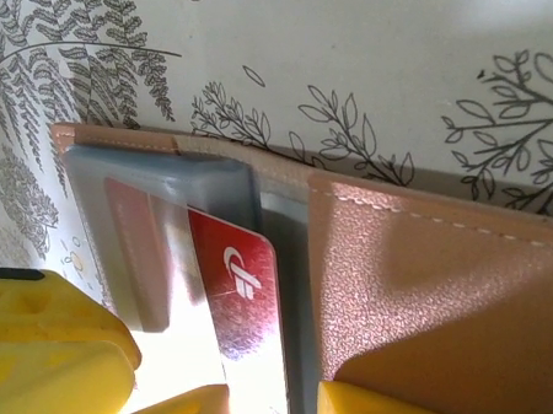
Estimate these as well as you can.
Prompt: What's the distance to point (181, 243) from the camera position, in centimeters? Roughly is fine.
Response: 10 cm

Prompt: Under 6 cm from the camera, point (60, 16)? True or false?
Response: false

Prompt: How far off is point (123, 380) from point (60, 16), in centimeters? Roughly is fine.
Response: 10 cm

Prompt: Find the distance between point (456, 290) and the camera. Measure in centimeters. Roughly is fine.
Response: 7 cm

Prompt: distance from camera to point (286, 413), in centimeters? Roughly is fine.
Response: 10 cm

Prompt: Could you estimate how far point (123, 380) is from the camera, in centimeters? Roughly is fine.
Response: 12 cm

